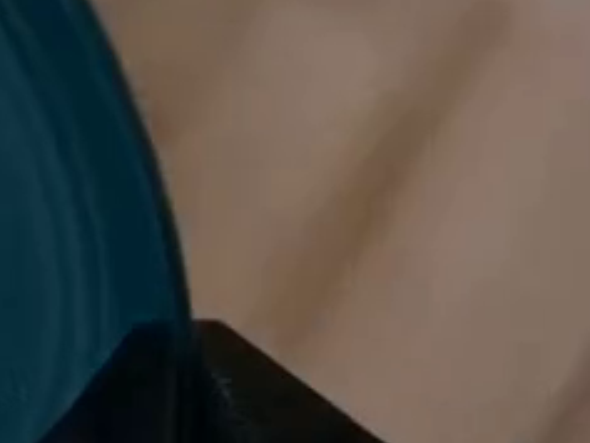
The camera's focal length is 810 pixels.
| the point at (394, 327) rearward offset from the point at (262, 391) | 155 mm. |
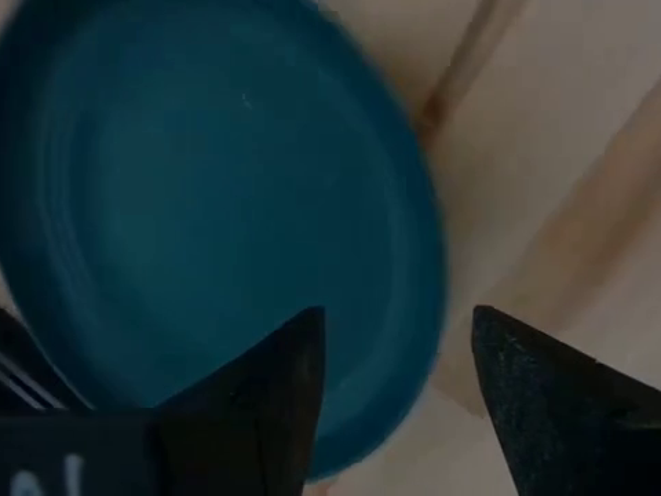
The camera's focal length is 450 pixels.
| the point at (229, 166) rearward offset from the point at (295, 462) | 75 mm. |
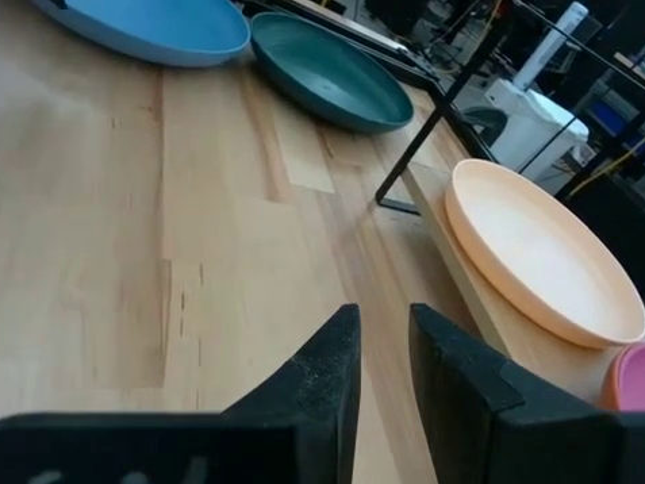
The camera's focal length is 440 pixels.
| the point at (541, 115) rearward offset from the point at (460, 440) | 2358 mm. |
